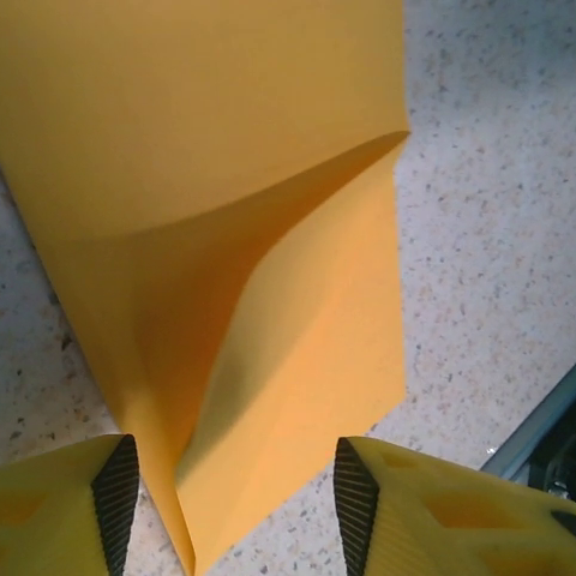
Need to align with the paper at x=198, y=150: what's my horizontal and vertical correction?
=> 0.8 cm left, 5.4 cm up
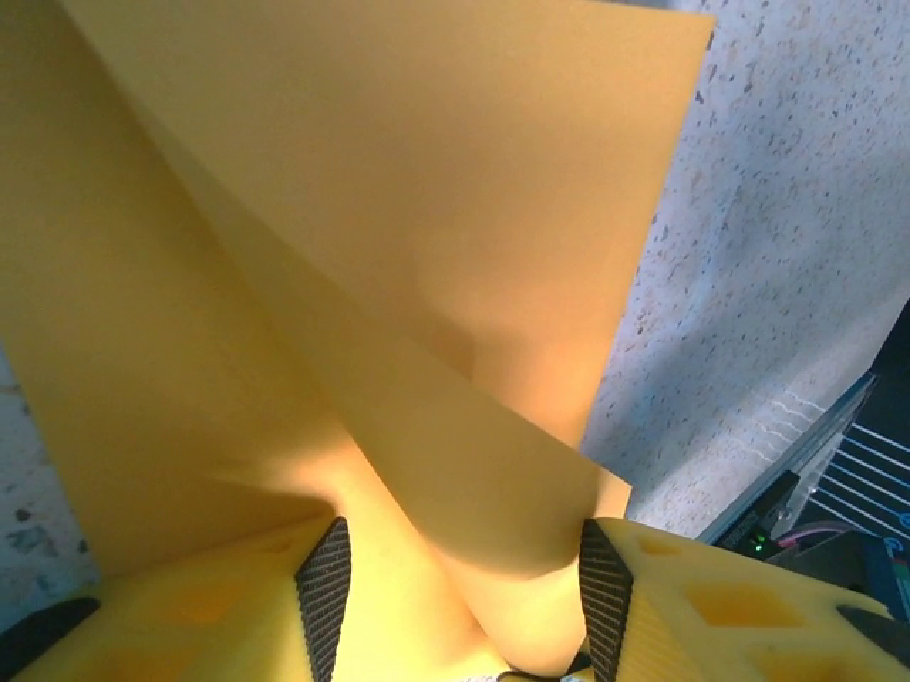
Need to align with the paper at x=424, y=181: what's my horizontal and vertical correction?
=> 0.5 cm left, 5.8 cm up
